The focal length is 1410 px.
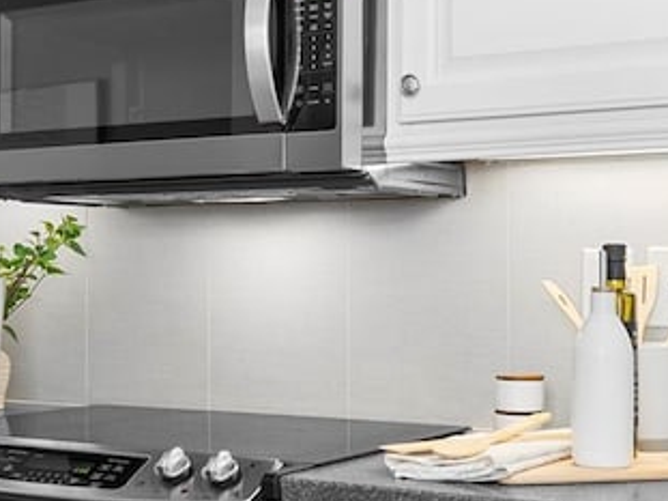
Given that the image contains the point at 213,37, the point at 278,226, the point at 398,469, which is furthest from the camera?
the point at 278,226

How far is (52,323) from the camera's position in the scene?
2.70 m

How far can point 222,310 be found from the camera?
8.27ft

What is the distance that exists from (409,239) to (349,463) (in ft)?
1.79

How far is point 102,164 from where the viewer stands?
2177mm

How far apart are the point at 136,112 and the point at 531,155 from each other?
0.61 m

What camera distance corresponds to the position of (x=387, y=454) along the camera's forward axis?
186cm

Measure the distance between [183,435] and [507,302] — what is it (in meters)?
0.56

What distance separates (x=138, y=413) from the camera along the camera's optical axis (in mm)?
2454

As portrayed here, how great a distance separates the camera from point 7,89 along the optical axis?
2.28 m

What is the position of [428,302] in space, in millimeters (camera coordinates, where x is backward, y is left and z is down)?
(-2328, -154, 85)

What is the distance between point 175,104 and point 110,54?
0.15 meters

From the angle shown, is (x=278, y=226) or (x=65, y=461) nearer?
(x=65, y=461)

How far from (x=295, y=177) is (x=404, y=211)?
33 cm

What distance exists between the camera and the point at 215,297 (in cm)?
253

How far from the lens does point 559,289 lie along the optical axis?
2.22 m

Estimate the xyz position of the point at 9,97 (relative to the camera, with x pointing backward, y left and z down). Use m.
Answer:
(-2.27, 0.53, -0.25)

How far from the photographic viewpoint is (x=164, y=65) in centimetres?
213

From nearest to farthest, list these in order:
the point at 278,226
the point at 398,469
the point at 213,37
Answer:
the point at 398,469
the point at 213,37
the point at 278,226

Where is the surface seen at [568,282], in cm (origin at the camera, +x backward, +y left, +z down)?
(-222, -36, 5)

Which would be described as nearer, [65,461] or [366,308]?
[65,461]

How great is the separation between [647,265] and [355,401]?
1.77 ft
